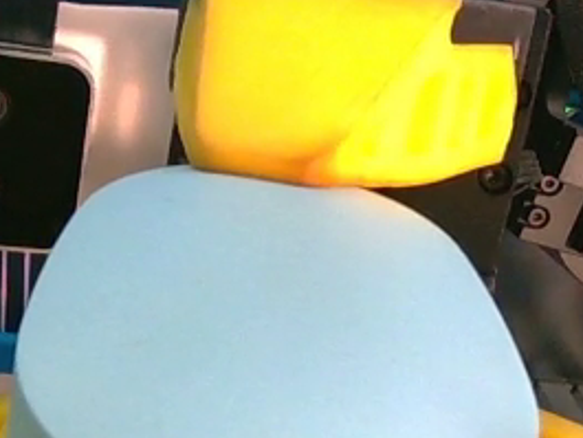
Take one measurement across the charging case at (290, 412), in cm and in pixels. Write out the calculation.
Physical size ≈ 3.7 cm
Opposite edges: (12, 412), (537, 412)
Size in the image = 537 − 12 = 525 px
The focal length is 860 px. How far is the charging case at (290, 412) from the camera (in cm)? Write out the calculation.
Distance from the camera = focal length × physical size ÷ size in the image = 860 × 3.7 ÷ 525 = 6.1 cm
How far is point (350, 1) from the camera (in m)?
0.107
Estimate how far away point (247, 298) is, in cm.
6.9
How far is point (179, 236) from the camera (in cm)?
7.7
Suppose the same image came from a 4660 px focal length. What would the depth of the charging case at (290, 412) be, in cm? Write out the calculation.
Distance from the camera = focal length × physical size ÷ size in the image = 4660 × 3.7 ÷ 525 = 32.8 cm
